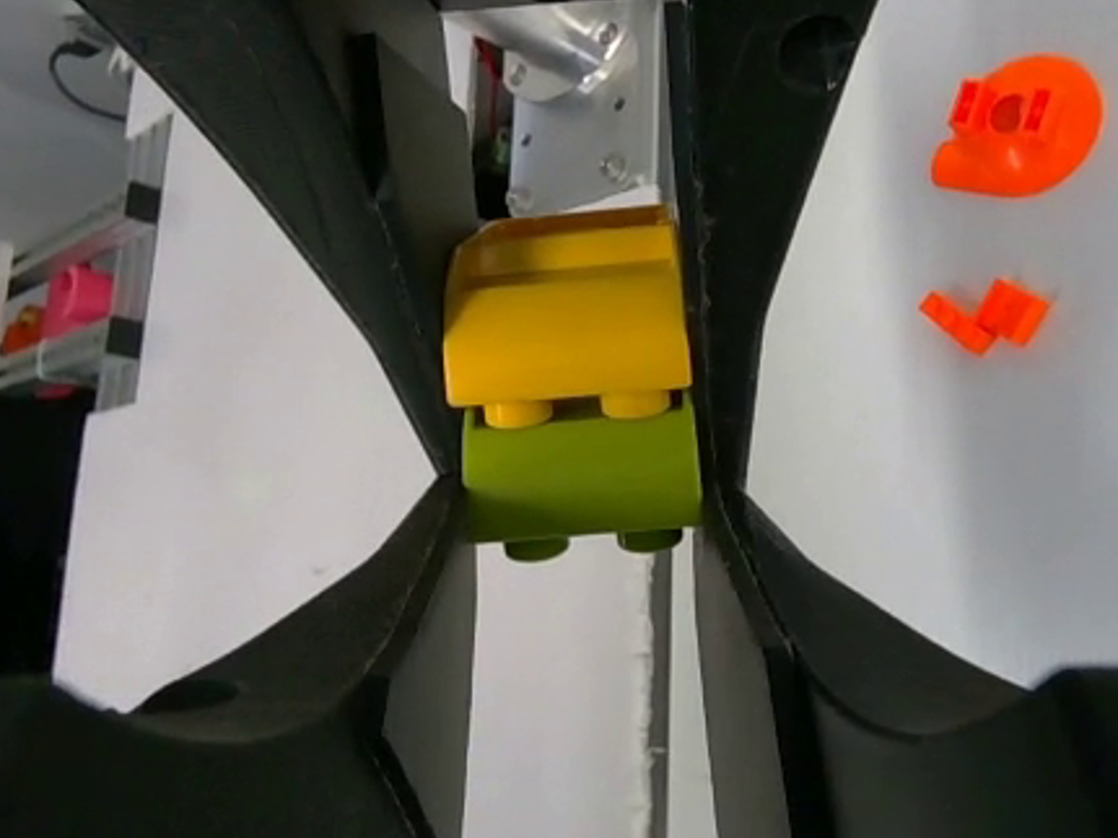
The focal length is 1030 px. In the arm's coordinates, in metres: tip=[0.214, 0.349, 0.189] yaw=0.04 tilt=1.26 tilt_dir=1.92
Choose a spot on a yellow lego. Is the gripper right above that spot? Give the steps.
Yellow lego: pixel (564, 304)
Spot straight below the gripper: (1078, 566)
Gap right in the picture ≈ 0.016 m, ignoring height (the point only appears left of the landing spot because of the viewpoint)
Gap up in the picture ≈ 0.022 m
Picture right, in the arm's axes = (cos(yaw), sin(yaw)) = (cos(0.04), sin(0.04)) = (0.999, 0.040)
Picture up, in the arm's axes = (-sin(yaw), cos(yaw)) = (-0.040, 0.999)
Move = gap right · picture right + gap up · picture up = 0.016 · (0.999, 0.040) + 0.022 · (-0.040, 0.999) = (0.015, 0.023) m
Goal = tip + move = (0.214, 0.349) + (0.015, 0.023) = (0.229, 0.372) m
Distance to move = √(0.015² + 0.023²) = 0.027 m
Lined up (within 0.02 m)? 0.027 ≥ 0.02, so no
